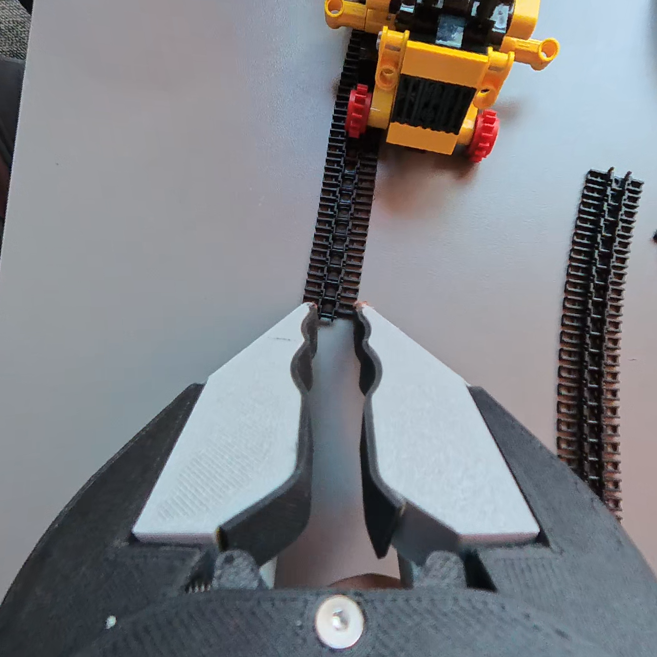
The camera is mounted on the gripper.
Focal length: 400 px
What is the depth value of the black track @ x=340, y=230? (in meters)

0.163 m, roughly.

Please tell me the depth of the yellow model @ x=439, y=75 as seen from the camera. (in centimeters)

Maybe 13.3 cm.

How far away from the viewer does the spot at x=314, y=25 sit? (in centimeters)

Roughly 18.0 cm from the viewpoint.

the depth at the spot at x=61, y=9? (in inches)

Approximately 7.5 in.

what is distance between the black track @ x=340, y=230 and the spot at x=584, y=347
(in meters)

approx 0.103 m

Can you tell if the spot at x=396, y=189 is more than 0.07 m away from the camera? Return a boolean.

True

